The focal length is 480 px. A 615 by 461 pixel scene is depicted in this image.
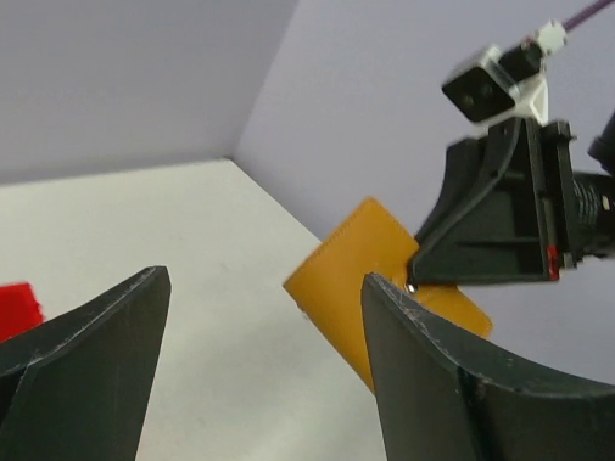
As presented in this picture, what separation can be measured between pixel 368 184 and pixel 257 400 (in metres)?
0.44

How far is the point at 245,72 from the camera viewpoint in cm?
86.9

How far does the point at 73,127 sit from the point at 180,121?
201mm

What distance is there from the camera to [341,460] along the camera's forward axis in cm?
53.4

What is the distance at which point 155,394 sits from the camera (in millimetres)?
493

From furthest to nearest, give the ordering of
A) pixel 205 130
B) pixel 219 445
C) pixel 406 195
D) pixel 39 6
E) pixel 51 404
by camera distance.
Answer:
pixel 205 130 > pixel 406 195 > pixel 39 6 > pixel 219 445 > pixel 51 404

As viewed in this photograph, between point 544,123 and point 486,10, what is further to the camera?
point 486,10

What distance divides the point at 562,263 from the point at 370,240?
11.5 centimetres

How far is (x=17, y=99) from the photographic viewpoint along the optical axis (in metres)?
0.58

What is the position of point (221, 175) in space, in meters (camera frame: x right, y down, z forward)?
(-0.165, -0.104, 0.906)

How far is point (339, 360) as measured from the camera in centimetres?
65.8

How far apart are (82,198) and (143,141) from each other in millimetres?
162

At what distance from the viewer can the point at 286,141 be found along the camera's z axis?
92.8 centimetres

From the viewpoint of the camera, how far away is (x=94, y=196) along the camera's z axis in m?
0.69

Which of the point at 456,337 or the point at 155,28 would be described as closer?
the point at 456,337

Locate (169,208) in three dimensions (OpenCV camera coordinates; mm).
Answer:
(-221, -35, 755)

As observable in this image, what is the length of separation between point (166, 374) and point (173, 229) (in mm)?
261

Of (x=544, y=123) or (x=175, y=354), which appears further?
(x=175, y=354)

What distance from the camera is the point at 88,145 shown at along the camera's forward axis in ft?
2.33

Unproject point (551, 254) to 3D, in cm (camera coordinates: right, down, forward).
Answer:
(14.1, 1.4, 28.5)

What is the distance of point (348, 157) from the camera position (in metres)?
0.86

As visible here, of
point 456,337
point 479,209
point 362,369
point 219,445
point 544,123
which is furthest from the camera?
point 219,445

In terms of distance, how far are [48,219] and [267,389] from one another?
365 mm
